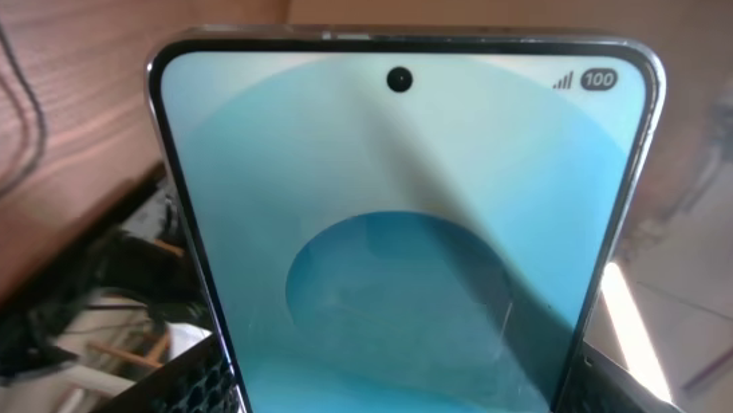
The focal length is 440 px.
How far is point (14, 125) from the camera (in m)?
0.32
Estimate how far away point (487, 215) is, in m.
0.07
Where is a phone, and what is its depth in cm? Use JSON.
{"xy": [405, 162], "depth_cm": 6.7}
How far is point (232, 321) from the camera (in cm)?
8.5
